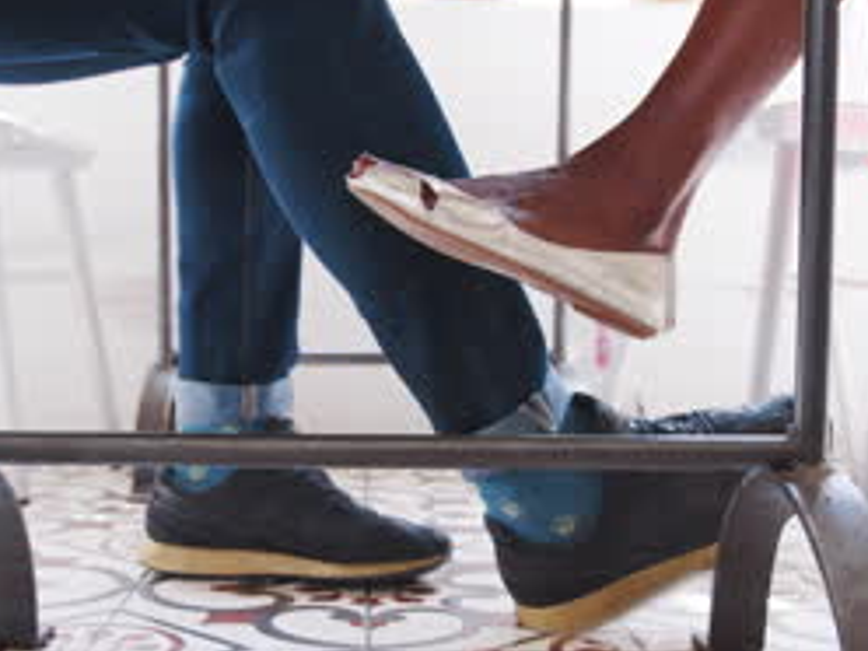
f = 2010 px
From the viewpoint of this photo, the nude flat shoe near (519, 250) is 136.6 centimeters away.
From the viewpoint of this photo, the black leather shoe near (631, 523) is 150.9 centimeters away.
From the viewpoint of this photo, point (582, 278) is 140.0 centimeters away.
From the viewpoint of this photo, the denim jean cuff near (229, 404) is 175.3 centimeters away.
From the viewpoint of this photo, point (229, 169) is 175.2 centimeters away.
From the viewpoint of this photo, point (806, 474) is 132.5 centimeters away.
